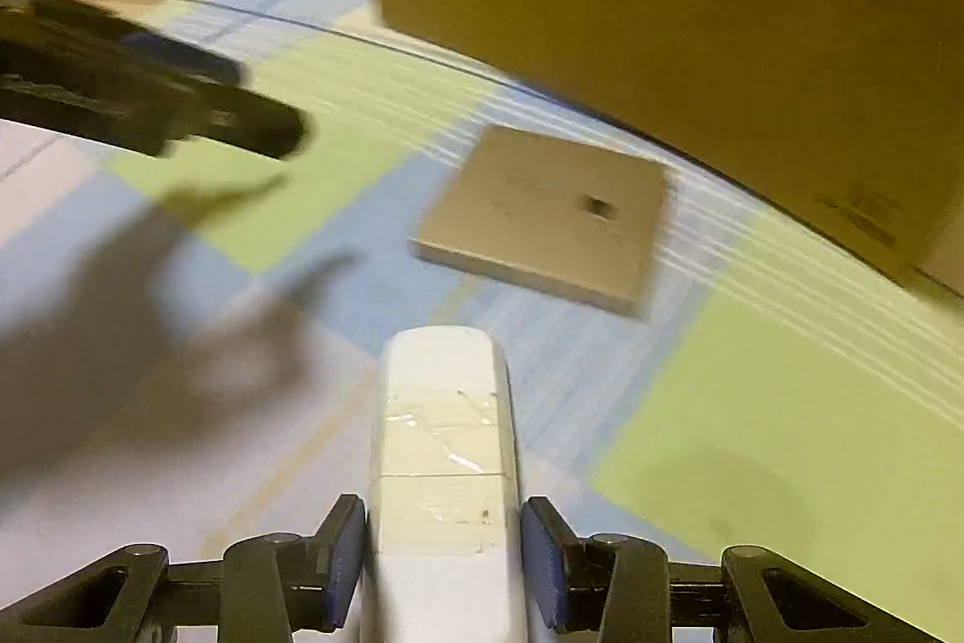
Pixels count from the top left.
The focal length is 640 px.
1. How much jaw opening does the flat square tan box at (x=551, y=219) require? In mm, please. Roughly is fine.
88 millimeters
2. How far do you reckon the flat square tan box at (x=551, y=219) is from the large open cardboard box at (x=682, y=3)? In mm, please. Roughly is fine.
106 millimeters
